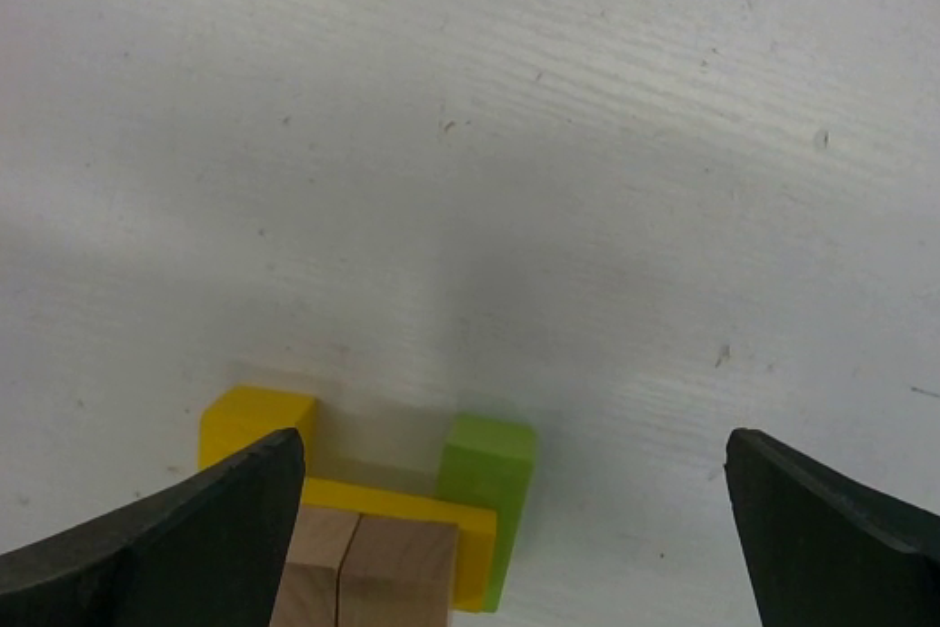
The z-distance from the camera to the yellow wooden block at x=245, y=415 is 0.188 meters.
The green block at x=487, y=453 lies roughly 0.041 meters from the fingertips.
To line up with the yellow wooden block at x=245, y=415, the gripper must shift left.
